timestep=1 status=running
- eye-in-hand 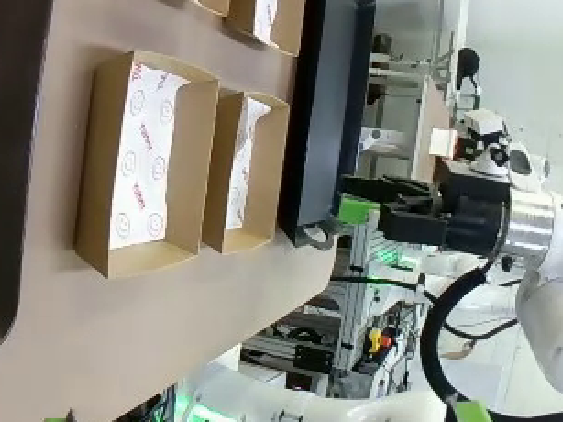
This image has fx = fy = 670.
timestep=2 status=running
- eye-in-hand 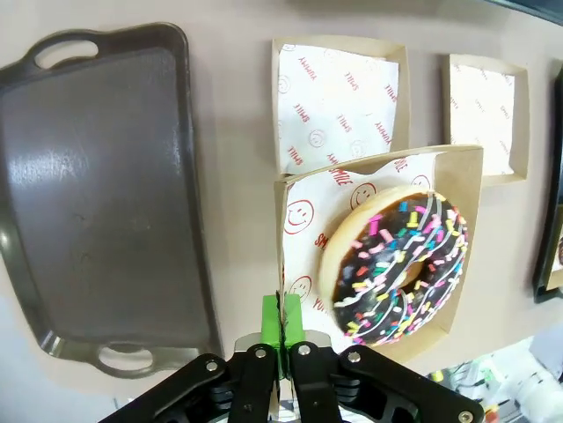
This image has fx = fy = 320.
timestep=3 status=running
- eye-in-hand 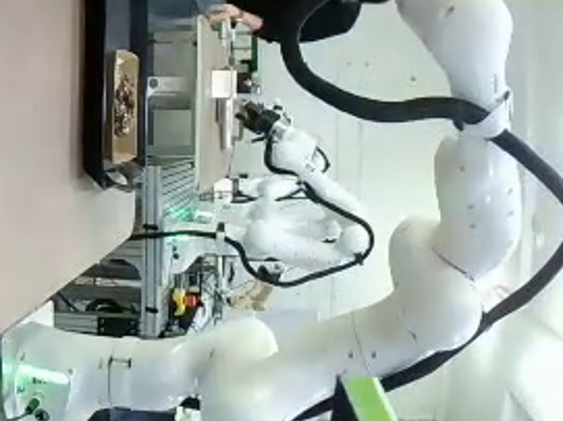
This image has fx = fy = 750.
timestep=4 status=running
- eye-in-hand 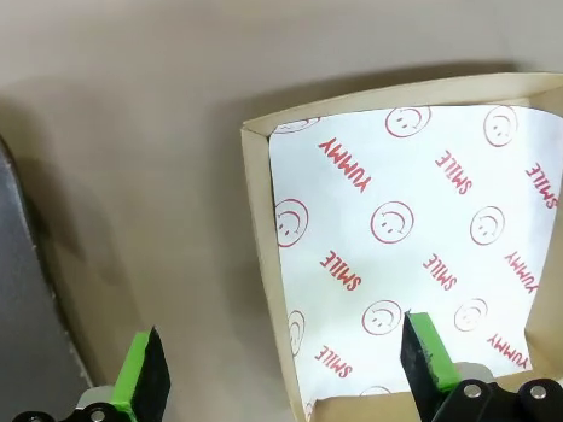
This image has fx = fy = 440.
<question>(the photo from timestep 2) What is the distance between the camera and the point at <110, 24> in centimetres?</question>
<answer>26 cm</answer>
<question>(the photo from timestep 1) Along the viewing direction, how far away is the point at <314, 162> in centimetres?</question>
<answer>88 cm</answer>
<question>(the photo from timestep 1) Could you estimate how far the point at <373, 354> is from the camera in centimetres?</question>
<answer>256 cm</answer>
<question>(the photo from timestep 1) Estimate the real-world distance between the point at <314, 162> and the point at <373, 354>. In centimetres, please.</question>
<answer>183 cm</answer>
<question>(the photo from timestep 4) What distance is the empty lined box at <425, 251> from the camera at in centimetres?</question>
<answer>17 cm</answer>
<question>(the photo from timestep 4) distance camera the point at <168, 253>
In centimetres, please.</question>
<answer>17 cm</answer>
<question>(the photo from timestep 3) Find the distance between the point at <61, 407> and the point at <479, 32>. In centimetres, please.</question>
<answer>79 cm</answer>
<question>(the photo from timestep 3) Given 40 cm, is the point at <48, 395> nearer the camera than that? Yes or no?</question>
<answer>no</answer>
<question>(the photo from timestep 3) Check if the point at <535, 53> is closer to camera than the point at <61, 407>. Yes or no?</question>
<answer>no</answer>
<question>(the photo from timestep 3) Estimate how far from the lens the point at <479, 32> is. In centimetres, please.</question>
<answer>73 cm</answer>
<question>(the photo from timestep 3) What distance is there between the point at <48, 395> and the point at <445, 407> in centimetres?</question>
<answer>467 cm</answer>
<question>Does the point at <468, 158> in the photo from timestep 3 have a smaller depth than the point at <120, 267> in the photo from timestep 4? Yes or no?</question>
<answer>no</answer>
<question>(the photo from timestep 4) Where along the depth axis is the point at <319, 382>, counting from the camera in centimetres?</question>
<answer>19 cm</answer>
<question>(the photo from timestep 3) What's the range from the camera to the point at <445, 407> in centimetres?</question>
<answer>532 cm</answer>
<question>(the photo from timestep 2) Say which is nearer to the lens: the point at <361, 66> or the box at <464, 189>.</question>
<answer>the box at <464, 189></answer>
